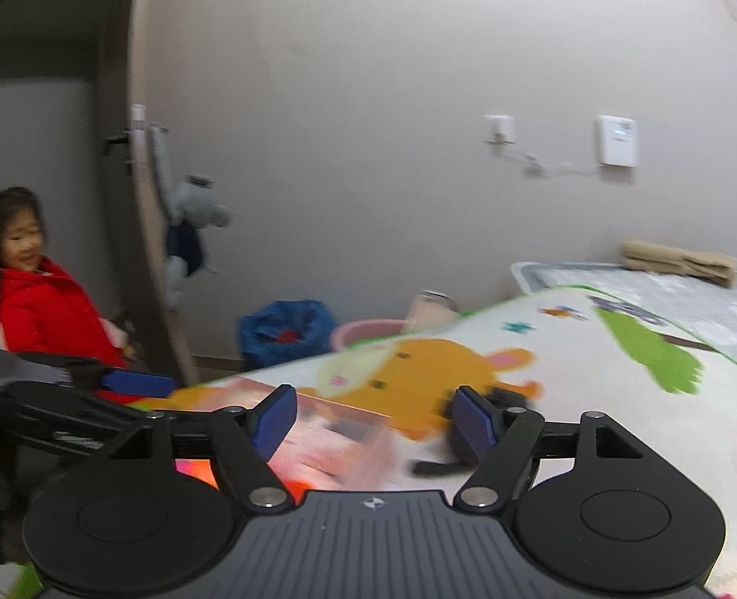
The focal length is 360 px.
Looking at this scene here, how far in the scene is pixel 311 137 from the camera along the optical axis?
43.80 inches

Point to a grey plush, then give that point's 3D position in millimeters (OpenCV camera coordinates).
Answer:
[196, 218], at (-437, -207, 821)

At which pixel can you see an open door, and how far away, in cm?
(148, 252), 75.7 cm

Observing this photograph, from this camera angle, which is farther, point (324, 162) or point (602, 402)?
point (324, 162)

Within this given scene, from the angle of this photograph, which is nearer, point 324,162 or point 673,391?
point 673,391

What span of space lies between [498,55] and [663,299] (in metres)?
0.836

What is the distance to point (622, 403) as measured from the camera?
1.036 feet

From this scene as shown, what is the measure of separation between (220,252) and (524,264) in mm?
1132

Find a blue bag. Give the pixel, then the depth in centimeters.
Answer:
[285, 331], 131.2 centimeters

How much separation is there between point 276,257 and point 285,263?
0.044m

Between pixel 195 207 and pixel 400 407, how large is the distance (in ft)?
2.332

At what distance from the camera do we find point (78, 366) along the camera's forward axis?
188 mm

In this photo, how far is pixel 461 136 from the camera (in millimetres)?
992

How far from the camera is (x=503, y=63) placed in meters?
0.867

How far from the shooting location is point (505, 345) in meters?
0.458

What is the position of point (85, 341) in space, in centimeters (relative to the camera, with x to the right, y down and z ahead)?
(-59.2, 8.4, 57.0)

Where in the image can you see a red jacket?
(42, 309)

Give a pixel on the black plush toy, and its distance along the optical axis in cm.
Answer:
(508, 398), 30.4 cm

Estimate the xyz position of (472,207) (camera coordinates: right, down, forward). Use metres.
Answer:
(0.325, -0.288, 1.061)

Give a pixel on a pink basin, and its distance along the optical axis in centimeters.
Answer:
(364,331), 108.0 centimeters

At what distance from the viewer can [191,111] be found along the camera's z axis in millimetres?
1171

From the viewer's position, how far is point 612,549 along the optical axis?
0.036 meters

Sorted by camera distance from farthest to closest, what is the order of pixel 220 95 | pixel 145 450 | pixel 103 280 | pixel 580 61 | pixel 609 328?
pixel 103 280 → pixel 220 95 → pixel 580 61 → pixel 609 328 → pixel 145 450
